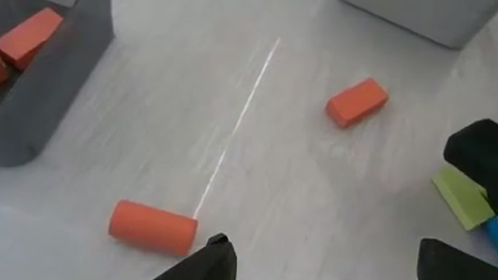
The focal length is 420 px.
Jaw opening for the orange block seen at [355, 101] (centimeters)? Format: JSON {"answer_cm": 3.5}
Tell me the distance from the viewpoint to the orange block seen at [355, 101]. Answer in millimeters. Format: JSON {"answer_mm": 408}
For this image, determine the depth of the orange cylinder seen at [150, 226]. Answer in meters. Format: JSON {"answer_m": 0.306}
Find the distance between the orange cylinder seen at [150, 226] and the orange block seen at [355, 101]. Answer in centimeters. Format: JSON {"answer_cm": 22.6}
